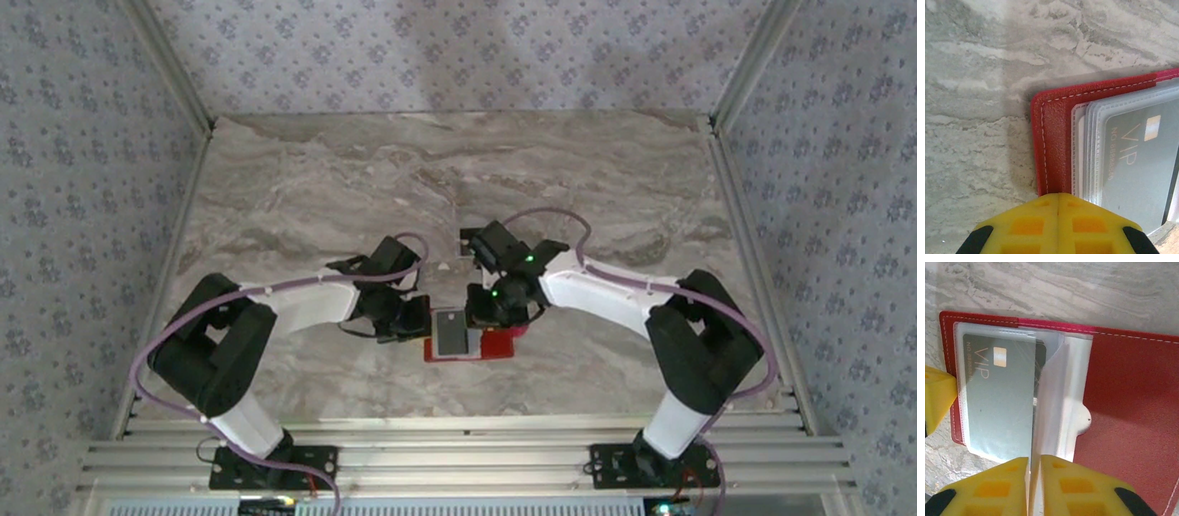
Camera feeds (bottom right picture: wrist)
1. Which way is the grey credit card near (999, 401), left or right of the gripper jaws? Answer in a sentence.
In the photo, the grey credit card near (999, 401) is found to the left of the gripper.
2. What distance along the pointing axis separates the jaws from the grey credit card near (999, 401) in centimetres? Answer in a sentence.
For the fingertips to be even with the grey credit card near (999, 401), the arm must advance 5 centimeters.
